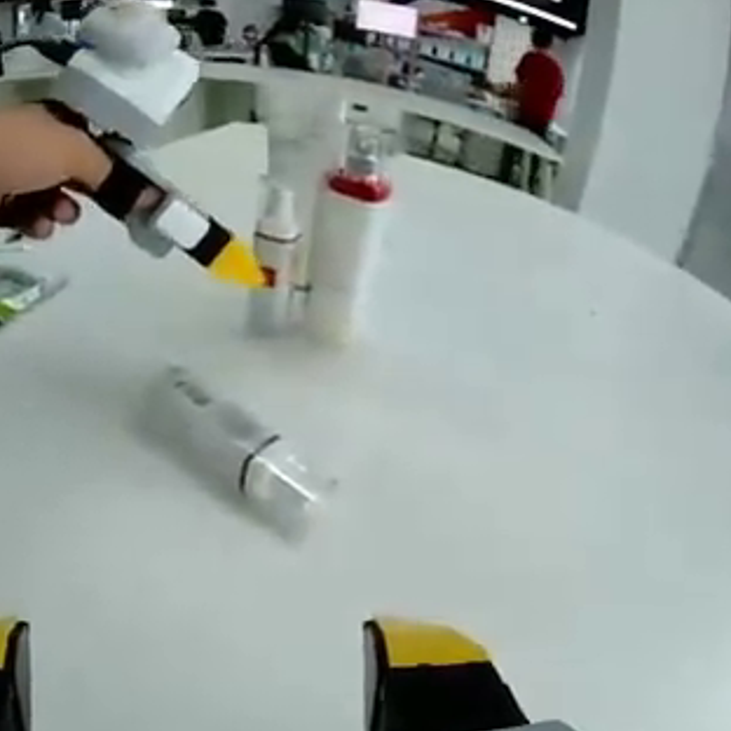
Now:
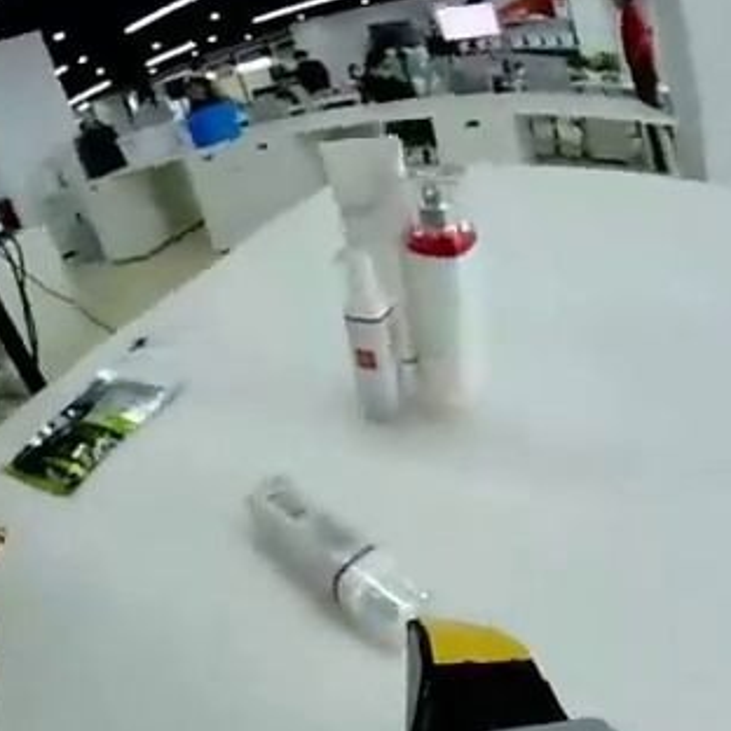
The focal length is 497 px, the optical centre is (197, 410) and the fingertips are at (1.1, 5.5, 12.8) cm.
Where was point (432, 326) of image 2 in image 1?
[333, 261]
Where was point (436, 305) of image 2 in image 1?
[343, 243]
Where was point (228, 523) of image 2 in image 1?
[123, 409]
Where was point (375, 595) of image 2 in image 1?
[282, 485]
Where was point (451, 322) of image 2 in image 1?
[353, 260]
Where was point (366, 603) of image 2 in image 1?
[274, 491]
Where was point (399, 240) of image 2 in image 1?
[321, 177]
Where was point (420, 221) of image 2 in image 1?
[346, 165]
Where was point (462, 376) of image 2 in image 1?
[353, 311]
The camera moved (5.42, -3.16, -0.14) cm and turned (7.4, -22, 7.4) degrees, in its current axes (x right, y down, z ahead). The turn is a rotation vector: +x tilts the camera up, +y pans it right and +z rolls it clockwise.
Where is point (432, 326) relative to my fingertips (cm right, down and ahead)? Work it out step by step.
Same point in image 1: (333, 261)
Lens distortion: too large to triangulate
Estimated depth ≈ 27.3 cm
Right of the camera ≈ 14.2 cm
Down from the camera ≈ -5.0 cm
Offset = (right, down, depth) - fingertips = (14.2, -5.0, 27.3) - (1.1, 5.5, 12.8) = (13.1, -10.5, 14.5) cm
Would closing now pinch that exact spot? no
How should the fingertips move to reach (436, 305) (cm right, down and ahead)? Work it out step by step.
Same point in image 1: (343, 243)
Lens distortion: too large to triangulate
Estimated depth ≈ 26.2 cm
Right of the camera ≈ 14.0 cm
Down from the camera ≈ -6.1 cm
Offset = (right, down, depth) - fingertips = (14.0, -6.1, 26.2) - (1.1, 5.5, 12.8) = (12.9, -11.6, 13.4) cm
Would closing now pinch that exact spot? no
